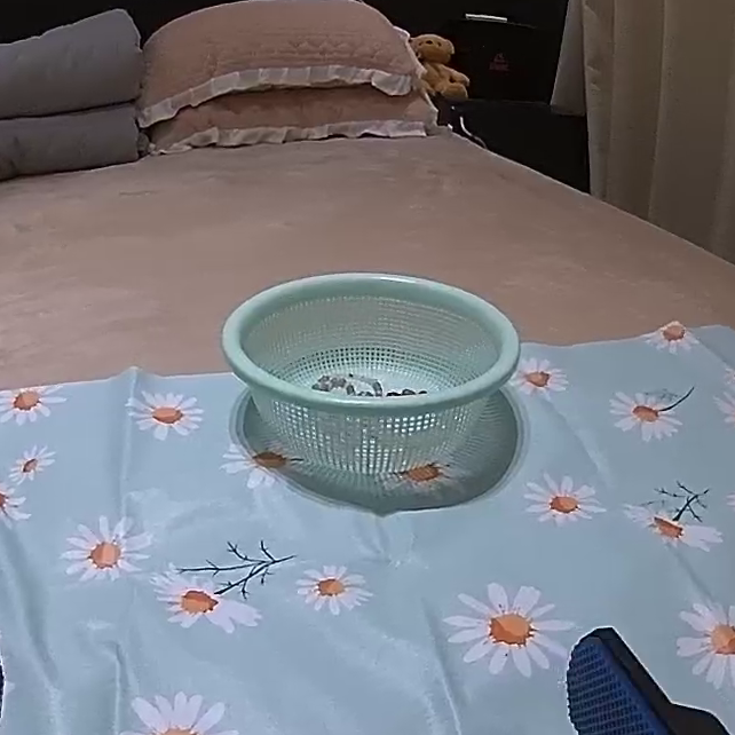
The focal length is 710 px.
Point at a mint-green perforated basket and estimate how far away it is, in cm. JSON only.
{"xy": [406, 361], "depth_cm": 58.4}
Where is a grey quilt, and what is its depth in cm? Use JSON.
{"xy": [76, 66], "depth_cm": 131.1}
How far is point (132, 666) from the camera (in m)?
0.342
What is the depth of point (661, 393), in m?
0.531
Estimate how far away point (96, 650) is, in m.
0.349
